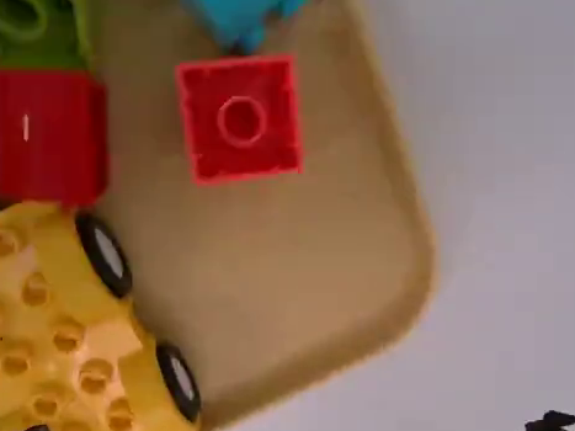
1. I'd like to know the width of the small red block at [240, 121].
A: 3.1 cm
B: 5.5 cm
A
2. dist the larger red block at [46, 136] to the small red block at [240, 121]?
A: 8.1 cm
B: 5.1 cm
B
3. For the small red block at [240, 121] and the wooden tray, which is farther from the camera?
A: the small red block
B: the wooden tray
B
